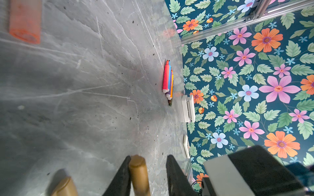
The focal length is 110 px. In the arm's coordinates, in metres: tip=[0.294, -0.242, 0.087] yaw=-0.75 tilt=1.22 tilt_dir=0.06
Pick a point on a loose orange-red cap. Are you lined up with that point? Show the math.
Loose orange-red cap: at (25, 22)
Where the gripper would land if lowered straight down: (91, 155)
Error right in the image ≈ -0.079 m
Error up in the image ≈ 0.093 m
Image right, in the arm's axes = (cos(yaw), sin(yaw)) = (cos(-0.75), sin(-0.75)) = (0.732, -0.682)
Image up, in the arm's axes = (-sin(yaw), cos(yaw)) = (0.682, 0.732)
Move = error right × image right + error up × image up = -0.079 × (0.732, -0.682) + 0.093 × (0.682, 0.732) = (0.006, 0.122) m
Goal = tip + move = (0.294, -0.242) + (0.006, 0.122) = (0.300, -0.120) m
Distance to move = √(0.006² + 0.122²) = 0.122 m
Lined up (within 0.02 m)? 0.122 ≥ 0.02, so no
